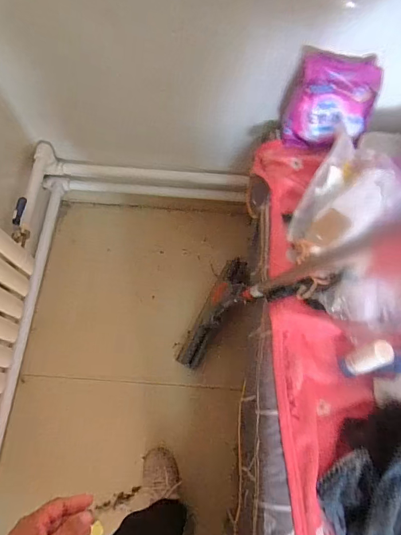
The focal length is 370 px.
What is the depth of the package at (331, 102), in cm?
81.2
